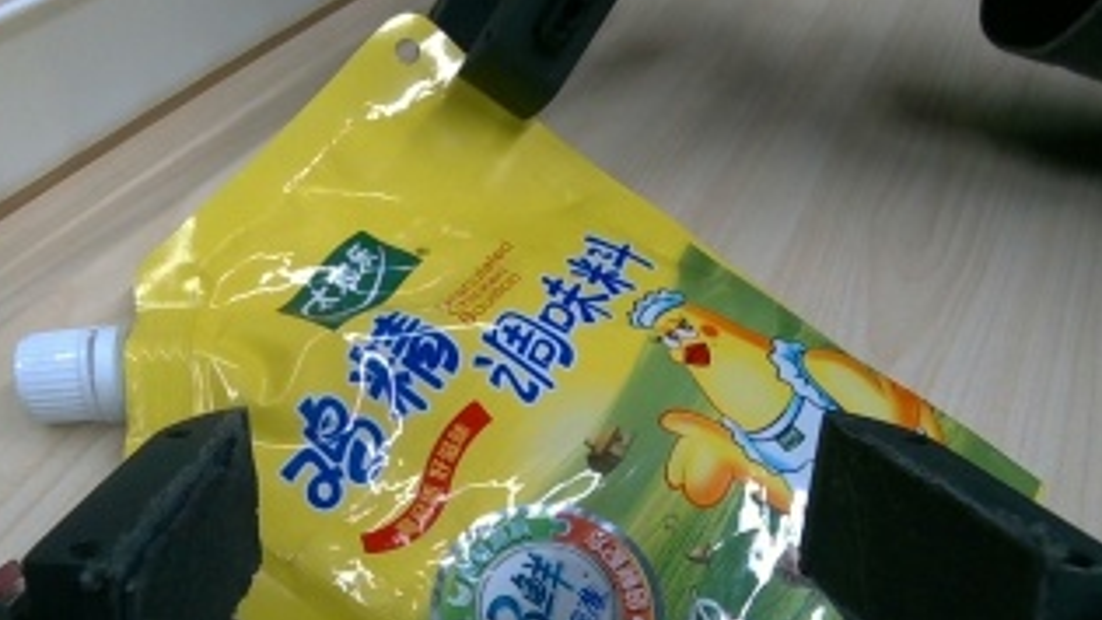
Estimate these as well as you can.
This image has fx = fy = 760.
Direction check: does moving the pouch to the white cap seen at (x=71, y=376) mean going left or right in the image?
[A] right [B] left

[B] left

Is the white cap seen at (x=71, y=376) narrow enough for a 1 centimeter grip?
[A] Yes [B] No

[B] No

